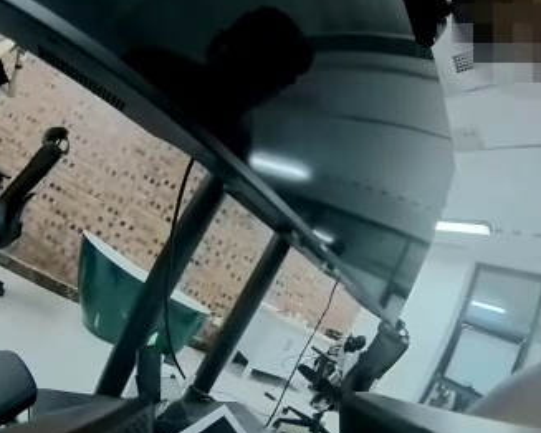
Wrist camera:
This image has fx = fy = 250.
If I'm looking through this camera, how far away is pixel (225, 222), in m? 2.663 m
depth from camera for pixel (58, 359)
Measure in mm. 1002 mm
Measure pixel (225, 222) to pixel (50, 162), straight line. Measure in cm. 171.5 cm
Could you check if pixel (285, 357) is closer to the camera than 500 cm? yes
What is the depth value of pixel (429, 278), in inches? 130.6 in
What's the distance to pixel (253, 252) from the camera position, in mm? 2827 mm
